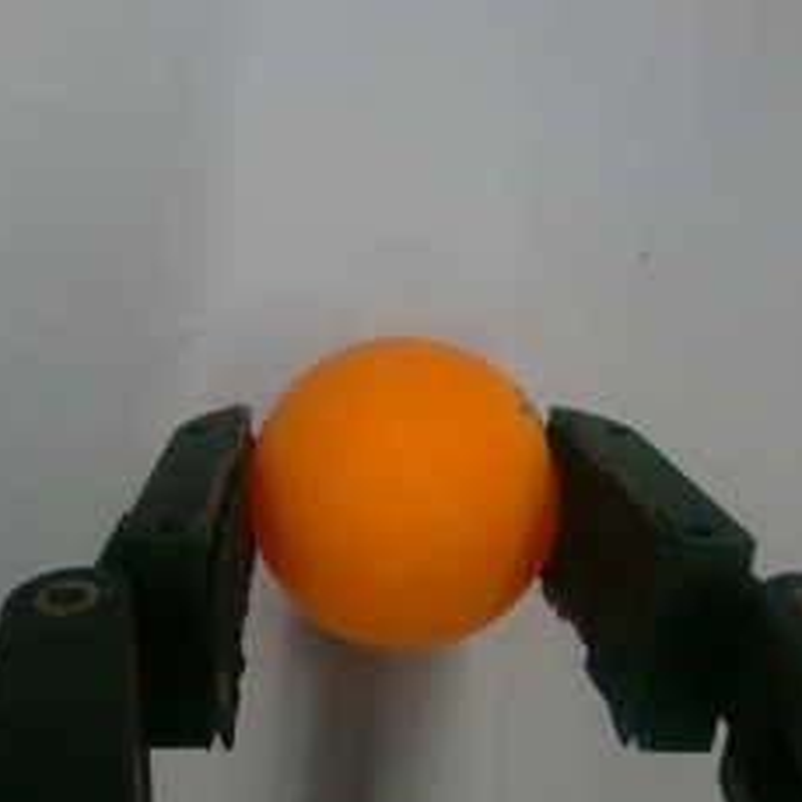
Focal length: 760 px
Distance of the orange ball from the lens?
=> Approx. 76 mm.
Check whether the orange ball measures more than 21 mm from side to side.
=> Yes.
